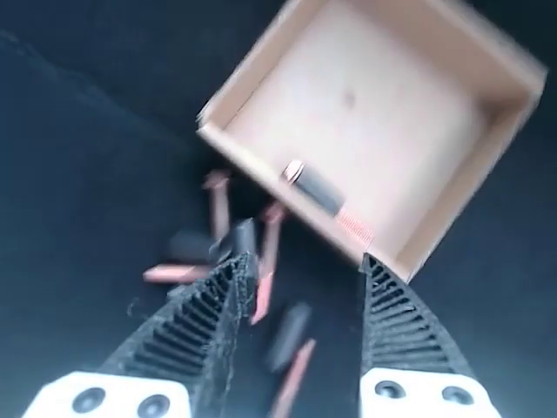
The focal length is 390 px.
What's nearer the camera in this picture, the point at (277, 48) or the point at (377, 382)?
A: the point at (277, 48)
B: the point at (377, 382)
B: the point at (377, 382)
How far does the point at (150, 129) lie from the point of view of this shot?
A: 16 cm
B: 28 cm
B: 28 cm
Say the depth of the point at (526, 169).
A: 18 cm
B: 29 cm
B: 29 cm
